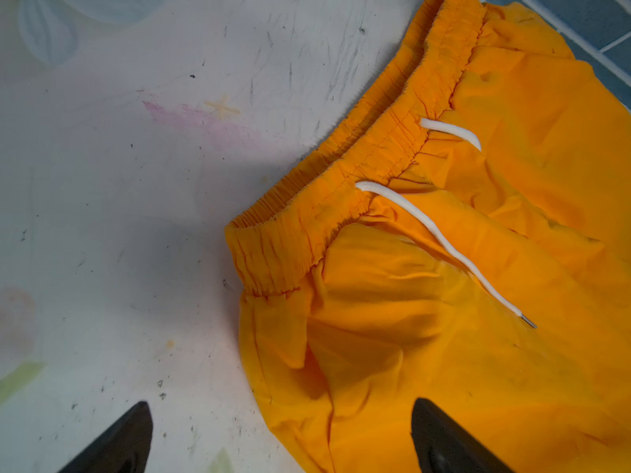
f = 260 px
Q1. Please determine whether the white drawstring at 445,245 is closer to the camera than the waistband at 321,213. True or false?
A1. false

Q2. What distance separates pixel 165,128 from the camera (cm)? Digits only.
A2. 16.4

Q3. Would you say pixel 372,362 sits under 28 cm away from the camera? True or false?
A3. true

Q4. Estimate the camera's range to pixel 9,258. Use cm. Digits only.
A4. 11.7

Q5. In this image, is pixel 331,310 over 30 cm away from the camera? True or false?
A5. false

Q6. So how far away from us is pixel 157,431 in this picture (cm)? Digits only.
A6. 13.0

